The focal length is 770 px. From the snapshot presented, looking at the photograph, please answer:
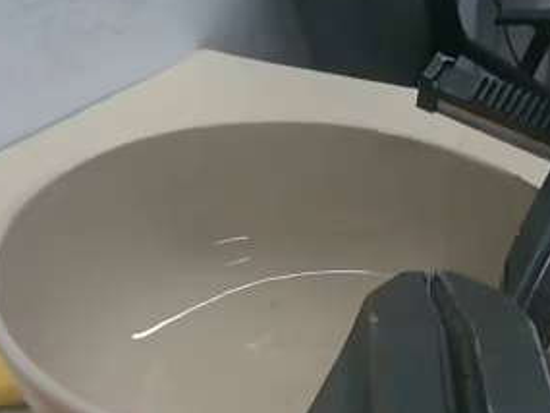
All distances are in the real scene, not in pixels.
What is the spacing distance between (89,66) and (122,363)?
0.69 metres

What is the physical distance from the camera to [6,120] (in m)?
0.77

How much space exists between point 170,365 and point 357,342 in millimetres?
120

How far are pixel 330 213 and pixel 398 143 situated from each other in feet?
0.09

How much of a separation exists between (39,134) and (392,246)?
25.41 inches

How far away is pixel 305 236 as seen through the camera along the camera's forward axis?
21.4 cm

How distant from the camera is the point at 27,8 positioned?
0.76 m

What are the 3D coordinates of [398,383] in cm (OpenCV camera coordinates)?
(1.1, 1.6, 6.6)

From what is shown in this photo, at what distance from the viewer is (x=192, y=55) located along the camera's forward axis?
947mm

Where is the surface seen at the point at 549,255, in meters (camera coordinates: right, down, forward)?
(0.051, 0.009, 0.138)

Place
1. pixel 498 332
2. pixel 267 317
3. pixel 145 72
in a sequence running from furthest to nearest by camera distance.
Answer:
1. pixel 145 72
2. pixel 267 317
3. pixel 498 332

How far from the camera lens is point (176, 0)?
0.90 m

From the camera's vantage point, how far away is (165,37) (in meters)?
0.90

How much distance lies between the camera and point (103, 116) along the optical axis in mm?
820

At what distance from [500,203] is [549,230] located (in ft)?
0.15

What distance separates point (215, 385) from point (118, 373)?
0.02m

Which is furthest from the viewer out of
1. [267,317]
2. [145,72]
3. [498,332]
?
[145,72]

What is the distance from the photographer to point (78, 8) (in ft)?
2.64

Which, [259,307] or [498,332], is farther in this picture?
[259,307]

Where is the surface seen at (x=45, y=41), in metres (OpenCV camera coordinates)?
(-0.219, -0.159, 0.782)

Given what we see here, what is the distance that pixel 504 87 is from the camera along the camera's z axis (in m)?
0.17
